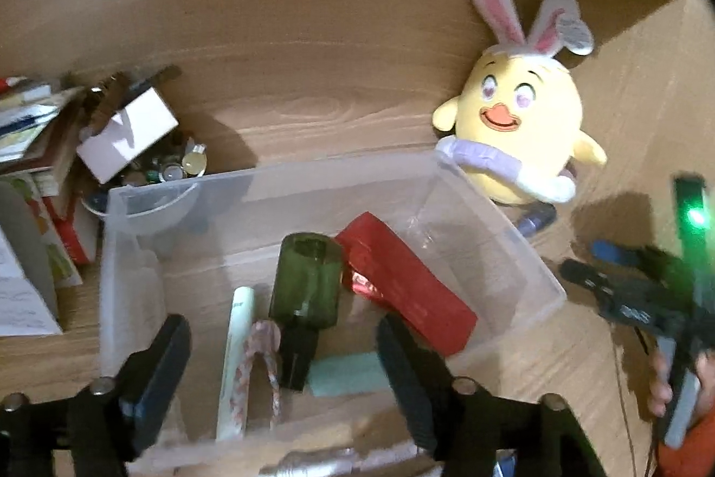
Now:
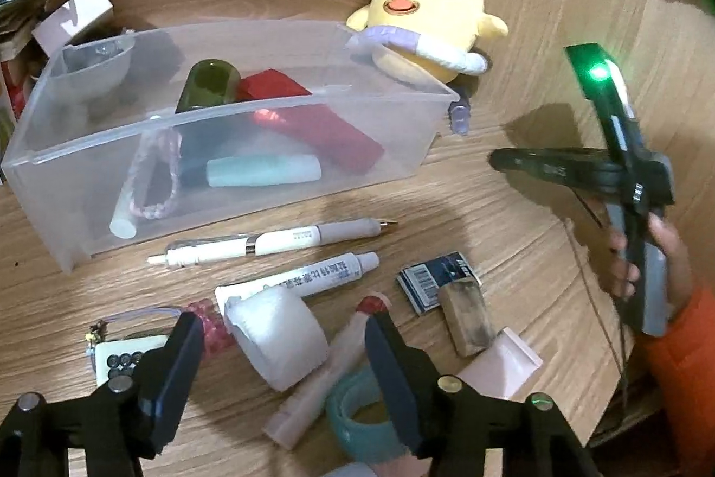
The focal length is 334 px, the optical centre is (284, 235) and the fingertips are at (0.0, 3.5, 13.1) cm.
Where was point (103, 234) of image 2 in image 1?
[204, 445]
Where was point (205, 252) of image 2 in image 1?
[313, 472]
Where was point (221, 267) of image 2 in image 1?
out of view
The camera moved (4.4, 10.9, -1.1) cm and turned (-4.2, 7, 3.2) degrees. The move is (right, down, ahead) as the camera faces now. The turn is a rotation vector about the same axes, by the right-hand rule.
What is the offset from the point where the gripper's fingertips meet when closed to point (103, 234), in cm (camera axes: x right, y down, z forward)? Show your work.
Match in image 1: (204, 445)
Lens distortion: too large to triangulate
Estimated depth ≈ 15.6 cm
Right of the camera ≈ -9.4 cm
Down from the camera ≈ 0.0 cm
Offset = (right, down, depth) - fingertips = (-9.4, 0.0, 15.6) - (0.0, 3.5, 13.1) = (-9.4, -3.5, 2.5) cm
Would the fingertips close on that exact spot? no
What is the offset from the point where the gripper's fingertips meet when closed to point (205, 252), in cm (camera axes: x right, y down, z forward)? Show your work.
Match in image 1: (313, 472)
Lens distortion: too large to triangulate
Estimated depth ≈ 16.9 cm
Right of the camera = (x - centre x) × depth / focal length = (205 - 284) × 16.9 / 334 = -4.0 cm
Down from the camera = (y - centre y) × depth / focal length = (252 - 235) × 16.9 / 334 = 0.9 cm
Offset = (right, down, depth) - fingertips = (-4.0, 0.9, 16.9) - (0.0, 3.5, 13.1) = (-4.0, -2.6, 3.8) cm
Would the fingertips close on that exact spot? no
